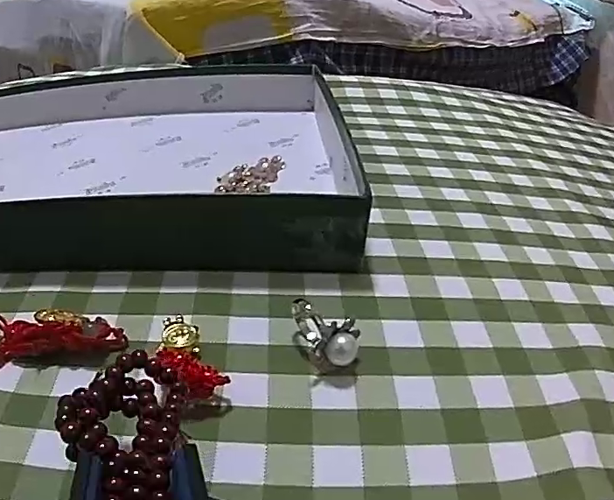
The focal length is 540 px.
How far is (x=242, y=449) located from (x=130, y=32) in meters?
0.538

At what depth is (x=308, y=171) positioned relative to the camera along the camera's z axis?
302 mm

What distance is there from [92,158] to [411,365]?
0.237 meters

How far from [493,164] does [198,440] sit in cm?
27.7

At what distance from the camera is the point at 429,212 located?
27.5 cm

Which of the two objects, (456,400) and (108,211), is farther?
(108,211)

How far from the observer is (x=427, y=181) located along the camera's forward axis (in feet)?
1.004

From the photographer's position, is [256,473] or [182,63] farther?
[182,63]

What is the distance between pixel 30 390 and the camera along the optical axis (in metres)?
0.156

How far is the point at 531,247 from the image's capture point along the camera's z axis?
25.6cm

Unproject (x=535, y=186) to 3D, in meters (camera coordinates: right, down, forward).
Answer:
(0.149, -0.044, 0.320)

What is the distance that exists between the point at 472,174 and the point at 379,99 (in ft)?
0.448

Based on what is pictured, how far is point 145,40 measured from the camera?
0.561 meters

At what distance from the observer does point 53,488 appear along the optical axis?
0.126 metres

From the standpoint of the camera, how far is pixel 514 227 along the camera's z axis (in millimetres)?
272

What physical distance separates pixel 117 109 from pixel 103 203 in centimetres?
21.0

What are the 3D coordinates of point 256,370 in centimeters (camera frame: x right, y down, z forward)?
(-1.6, 4.0, 17.3)

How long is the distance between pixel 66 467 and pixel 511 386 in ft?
0.491

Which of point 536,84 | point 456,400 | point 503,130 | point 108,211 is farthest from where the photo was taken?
point 536,84

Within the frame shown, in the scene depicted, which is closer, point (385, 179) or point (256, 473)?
point (256, 473)

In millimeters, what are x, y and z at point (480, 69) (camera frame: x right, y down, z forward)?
(386, -378, 1048)

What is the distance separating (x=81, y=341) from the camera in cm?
16.8

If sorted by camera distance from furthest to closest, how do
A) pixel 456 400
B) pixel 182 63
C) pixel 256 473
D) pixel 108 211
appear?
1. pixel 182 63
2. pixel 108 211
3. pixel 456 400
4. pixel 256 473
